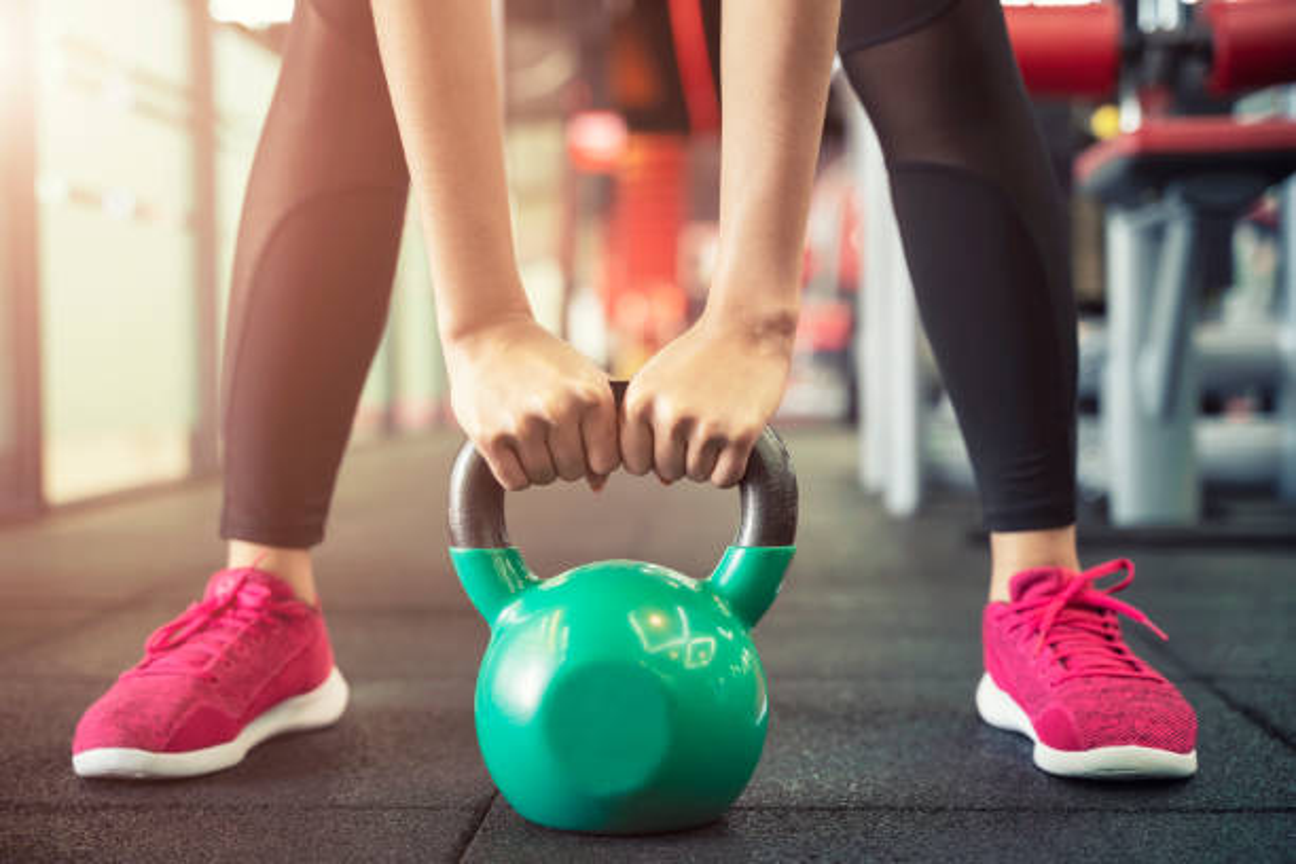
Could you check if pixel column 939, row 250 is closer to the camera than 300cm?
Yes
